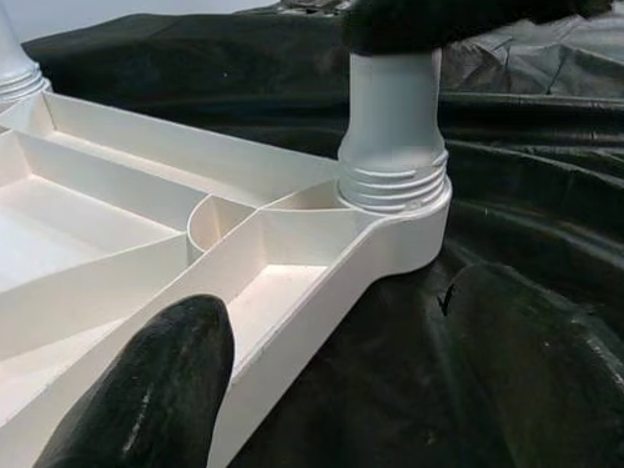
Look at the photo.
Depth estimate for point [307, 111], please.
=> about 35.2 cm
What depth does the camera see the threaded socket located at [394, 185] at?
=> about 20.8 cm
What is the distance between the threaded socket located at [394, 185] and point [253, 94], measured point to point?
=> about 20.3 cm
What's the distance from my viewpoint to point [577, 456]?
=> about 6.6 cm
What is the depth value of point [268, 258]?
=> about 23.2 cm
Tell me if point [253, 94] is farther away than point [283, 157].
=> yes
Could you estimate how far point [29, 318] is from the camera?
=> about 19.4 cm
